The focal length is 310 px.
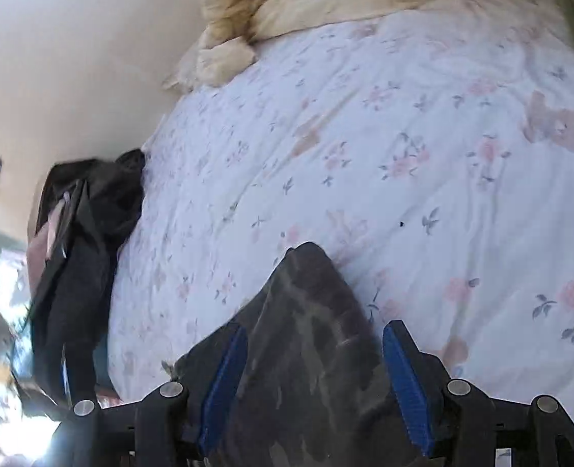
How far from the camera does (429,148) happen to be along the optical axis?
0.260 m

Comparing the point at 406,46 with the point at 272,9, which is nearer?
the point at 406,46

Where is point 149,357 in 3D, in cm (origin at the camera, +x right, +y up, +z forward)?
(-26.6, -22.9, 52.3)

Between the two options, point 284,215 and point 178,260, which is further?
point 178,260

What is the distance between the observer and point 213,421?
7.0cm

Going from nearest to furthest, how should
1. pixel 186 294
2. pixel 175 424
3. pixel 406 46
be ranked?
pixel 175 424
pixel 406 46
pixel 186 294

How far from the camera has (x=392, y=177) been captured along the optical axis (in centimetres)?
27.9

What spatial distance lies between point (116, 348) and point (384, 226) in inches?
26.33

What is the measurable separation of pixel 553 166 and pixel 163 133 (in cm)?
131.6

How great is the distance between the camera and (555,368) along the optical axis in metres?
0.126

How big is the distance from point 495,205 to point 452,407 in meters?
0.186

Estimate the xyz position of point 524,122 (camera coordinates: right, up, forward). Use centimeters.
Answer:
(19.5, 9.7, 19.6)

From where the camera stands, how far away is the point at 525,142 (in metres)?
0.190

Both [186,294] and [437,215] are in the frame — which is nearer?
[437,215]

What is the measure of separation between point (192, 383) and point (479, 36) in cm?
40.2

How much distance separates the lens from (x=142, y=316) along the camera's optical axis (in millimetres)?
611

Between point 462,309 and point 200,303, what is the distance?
0.373 m

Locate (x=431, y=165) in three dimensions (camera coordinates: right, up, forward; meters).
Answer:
(0.126, 0.061, 0.252)

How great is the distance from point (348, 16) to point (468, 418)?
60.8cm

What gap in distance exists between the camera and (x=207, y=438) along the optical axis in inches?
2.49

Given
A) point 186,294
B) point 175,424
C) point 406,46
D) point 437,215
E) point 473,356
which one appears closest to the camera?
point 175,424

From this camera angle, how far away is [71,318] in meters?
0.632

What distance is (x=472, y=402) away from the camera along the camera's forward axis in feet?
0.199
